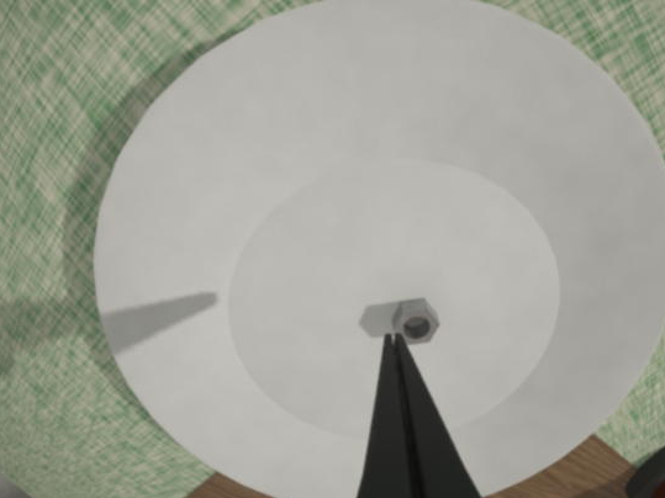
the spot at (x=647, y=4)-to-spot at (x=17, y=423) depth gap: 13.3 cm
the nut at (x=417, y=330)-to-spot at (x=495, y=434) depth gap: 2.4 cm
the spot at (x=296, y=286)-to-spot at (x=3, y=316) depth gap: 2.9 cm
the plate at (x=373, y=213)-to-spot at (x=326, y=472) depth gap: 5.2 cm
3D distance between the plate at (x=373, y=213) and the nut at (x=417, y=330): 5.2 cm
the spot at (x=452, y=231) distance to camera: 13.7 cm
